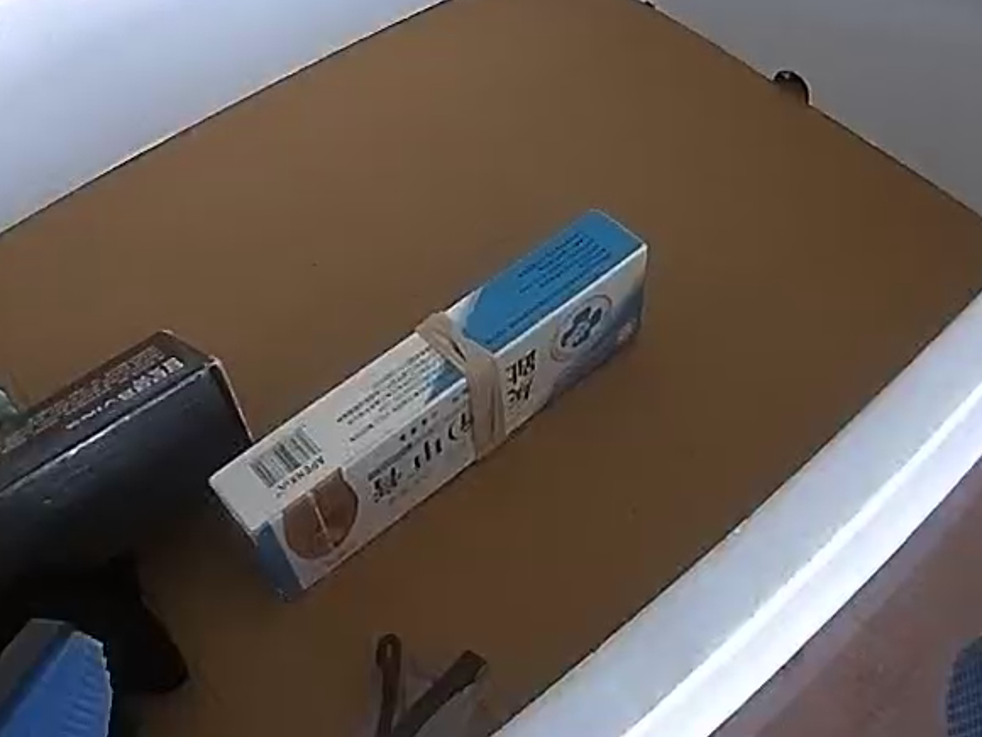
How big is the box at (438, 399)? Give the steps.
Physical size ≈ 13.6 cm
Endpoints: (249, 540), (644, 247)
Apparent size = √((644 − 249)² + (540 − 247)²) = 492 px
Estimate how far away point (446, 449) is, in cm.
28.6
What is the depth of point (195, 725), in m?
0.25
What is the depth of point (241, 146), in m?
0.39
